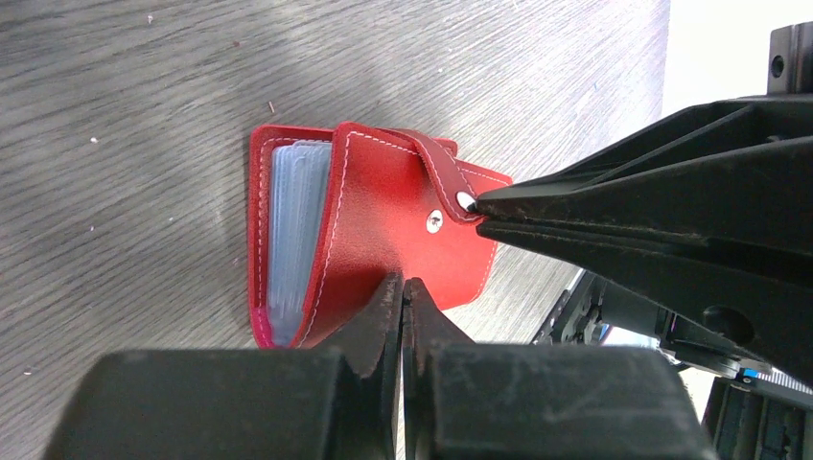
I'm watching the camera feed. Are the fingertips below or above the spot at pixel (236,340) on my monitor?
The fingertips appear above the spot at pixel (236,340) in the photo.
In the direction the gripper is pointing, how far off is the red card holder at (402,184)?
Roughly 0.7 in ahead of the tips.
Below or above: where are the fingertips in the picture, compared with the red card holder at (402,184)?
In the picture, the fingertips are below the red card holder at (402,184).
